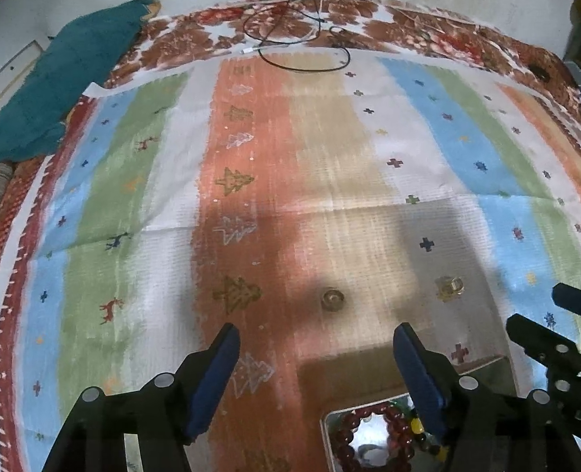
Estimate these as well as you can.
[request] If I'm looking through this camera, how far away is pixel [319, 376]? Roughly is fine.
[reply] Approximately 195mm.
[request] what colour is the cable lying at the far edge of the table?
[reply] black
[request] Taking 200mm as the threshold, is the striped cloth @ [267, 166] beyond it from the camera? Reply YES or NO.
[reply] YES
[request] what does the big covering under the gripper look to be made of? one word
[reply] Fabric
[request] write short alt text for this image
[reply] Black gripper fingers hover over a striped cloth with two small ring-like items and an open box of beads.
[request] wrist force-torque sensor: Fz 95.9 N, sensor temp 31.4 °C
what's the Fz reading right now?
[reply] Fz is reading 95.9 N.
